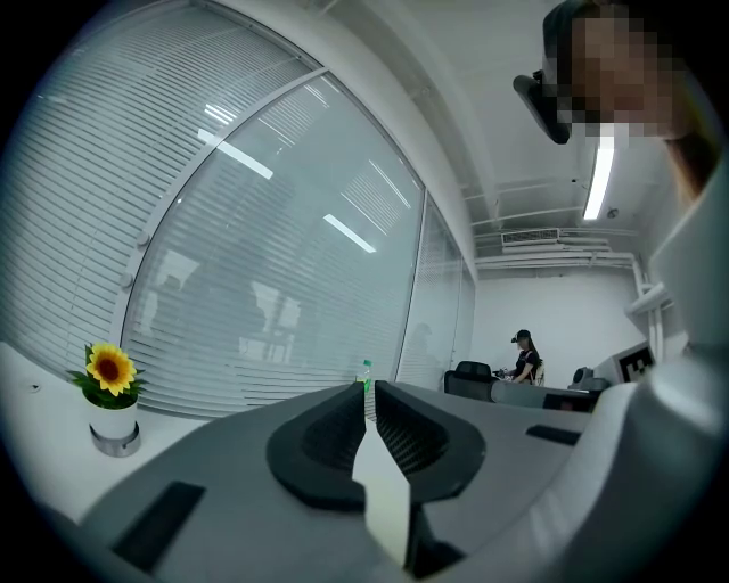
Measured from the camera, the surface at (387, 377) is 870mm away.
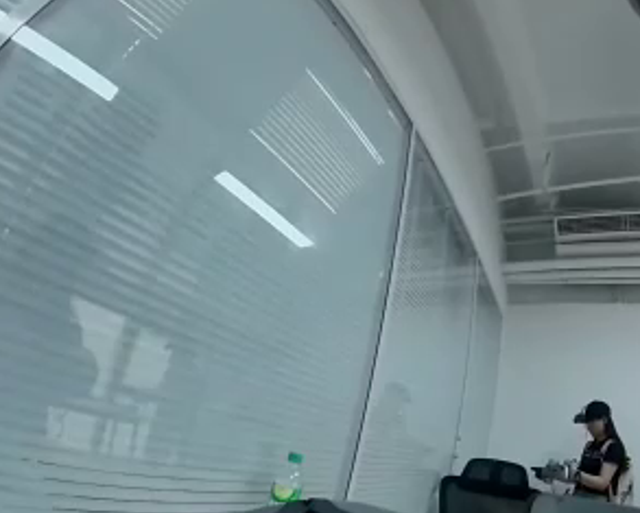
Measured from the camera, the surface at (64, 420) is 349mm away.
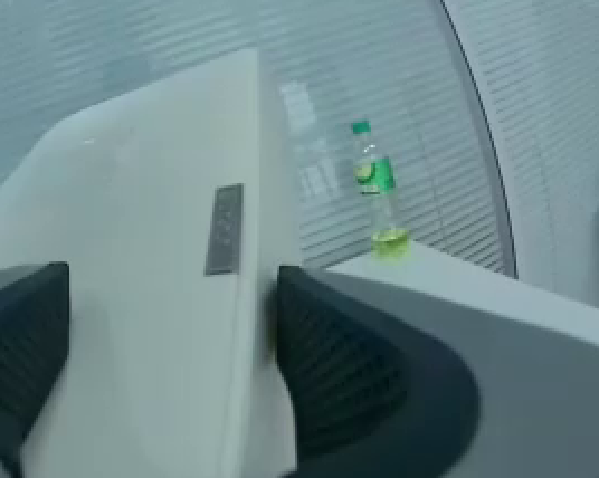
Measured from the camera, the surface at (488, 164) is 768mm away.
